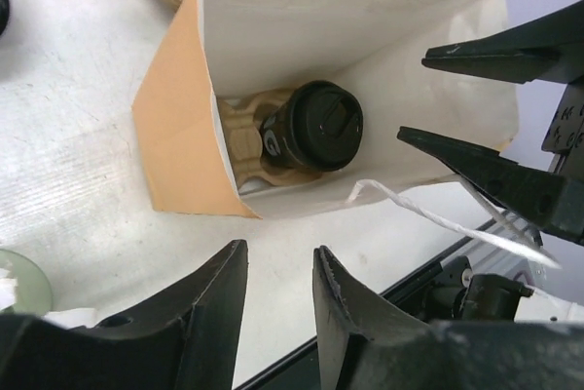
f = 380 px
Between the lid at column 327, row 115 and the brown cup carrier, the closer to the fingers is the lid.
From the end effector fingertips to the paper bag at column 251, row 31 it is 19.3 cm.
